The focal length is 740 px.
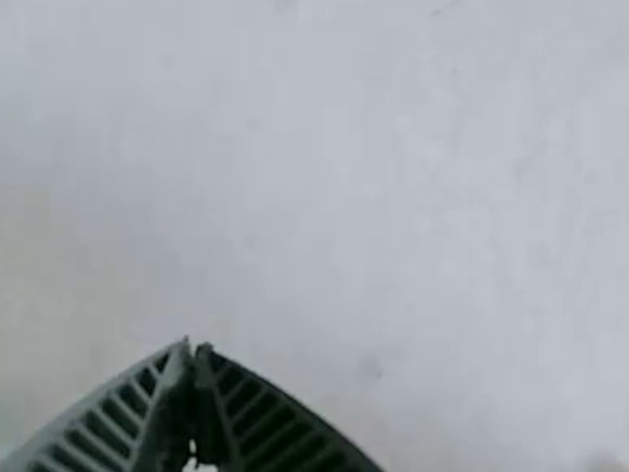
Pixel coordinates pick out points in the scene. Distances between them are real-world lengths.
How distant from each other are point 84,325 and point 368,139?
0.074 metres

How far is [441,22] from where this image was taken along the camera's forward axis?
0.174 meters

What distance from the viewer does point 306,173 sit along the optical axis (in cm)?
16.2

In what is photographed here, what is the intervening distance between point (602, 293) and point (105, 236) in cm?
11.0

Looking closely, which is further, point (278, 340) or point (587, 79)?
point (587, 79)

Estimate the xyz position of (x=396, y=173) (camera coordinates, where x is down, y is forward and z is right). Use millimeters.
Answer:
(-14, 167, 18)

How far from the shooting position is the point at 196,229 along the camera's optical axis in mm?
156

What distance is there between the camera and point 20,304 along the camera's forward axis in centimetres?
14.6

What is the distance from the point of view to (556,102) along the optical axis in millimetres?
177

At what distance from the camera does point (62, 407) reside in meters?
0.145

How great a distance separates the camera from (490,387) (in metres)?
0.165

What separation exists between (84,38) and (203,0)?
0.028 meters

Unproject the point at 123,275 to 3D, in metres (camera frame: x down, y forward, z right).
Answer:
(0.008, 0.151, -0.040)

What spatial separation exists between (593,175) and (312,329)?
0.242 ft

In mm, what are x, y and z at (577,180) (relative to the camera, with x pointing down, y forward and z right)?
(-13, 175, 59)

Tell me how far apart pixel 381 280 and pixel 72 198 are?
6.8 centimetres

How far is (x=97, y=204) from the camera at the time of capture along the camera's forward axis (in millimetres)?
152

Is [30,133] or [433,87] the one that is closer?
[30,133]

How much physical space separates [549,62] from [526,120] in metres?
0.015

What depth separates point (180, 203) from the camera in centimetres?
15.6
